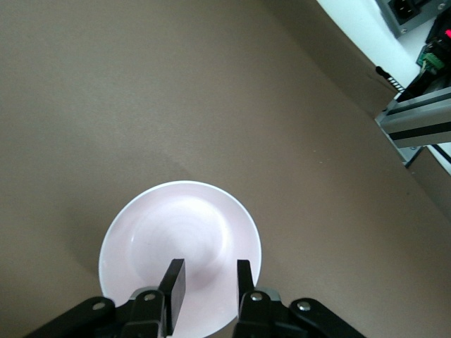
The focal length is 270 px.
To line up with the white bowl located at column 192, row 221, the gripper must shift left.
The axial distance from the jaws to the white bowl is 5.7 cm.
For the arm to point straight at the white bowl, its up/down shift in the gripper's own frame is 1.8 cm up.
